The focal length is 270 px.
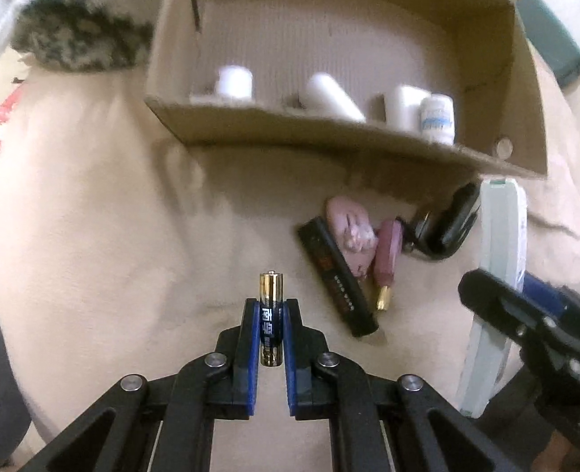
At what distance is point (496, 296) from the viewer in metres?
0.09

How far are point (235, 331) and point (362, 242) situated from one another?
0.12 meters

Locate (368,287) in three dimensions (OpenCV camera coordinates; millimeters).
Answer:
(55, 36, 185)

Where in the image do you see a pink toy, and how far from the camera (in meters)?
(351, 229), 0.181 meters

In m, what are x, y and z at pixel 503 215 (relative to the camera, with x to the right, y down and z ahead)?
(0.095, -0.009, 0.094)

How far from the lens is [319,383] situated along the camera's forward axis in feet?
0.24

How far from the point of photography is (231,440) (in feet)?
0.46

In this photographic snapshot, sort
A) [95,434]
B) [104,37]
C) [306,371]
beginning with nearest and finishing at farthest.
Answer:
[95,434], [306,371], [104,37]

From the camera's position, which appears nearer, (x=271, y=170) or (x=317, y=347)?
(x=317, y=347)

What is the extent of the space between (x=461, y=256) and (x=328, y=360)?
20.1 centimetres

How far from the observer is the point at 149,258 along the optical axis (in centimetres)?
14.9

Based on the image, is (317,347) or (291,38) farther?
(291,38)

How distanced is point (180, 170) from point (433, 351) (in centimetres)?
23.6

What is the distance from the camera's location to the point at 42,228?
13.0 cm

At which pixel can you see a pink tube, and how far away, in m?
(387, 252), 0.185 m

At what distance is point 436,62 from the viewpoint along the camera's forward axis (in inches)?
8.47

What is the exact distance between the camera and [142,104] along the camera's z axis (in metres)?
0.16

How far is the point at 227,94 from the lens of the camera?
6.10 inches

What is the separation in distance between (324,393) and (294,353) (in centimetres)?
1.8

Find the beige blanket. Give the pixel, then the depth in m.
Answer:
(95,243), 0.140 m
